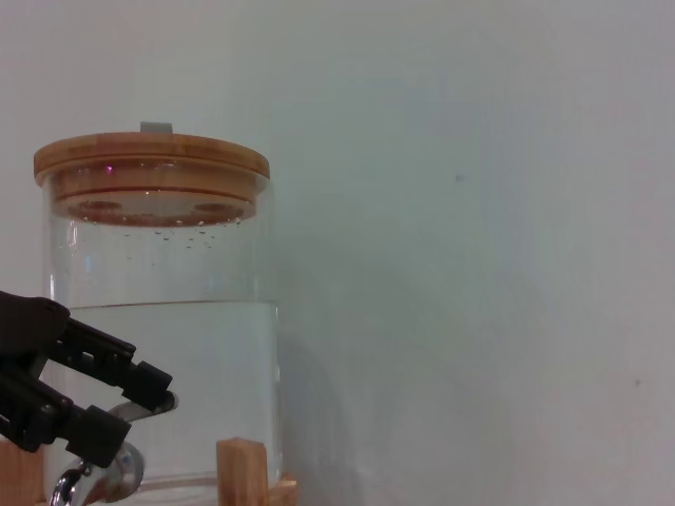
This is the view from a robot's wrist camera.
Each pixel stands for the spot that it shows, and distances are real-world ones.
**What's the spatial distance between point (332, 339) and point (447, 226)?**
About 13.4 cm.

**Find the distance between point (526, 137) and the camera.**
The camera is 44.9 cm from point (526, 137).

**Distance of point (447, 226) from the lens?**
Close to 47.5 cm.

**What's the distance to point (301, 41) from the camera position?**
56.1 cm or so.

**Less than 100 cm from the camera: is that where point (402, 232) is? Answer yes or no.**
Yes.

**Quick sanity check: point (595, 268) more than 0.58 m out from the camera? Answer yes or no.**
No.

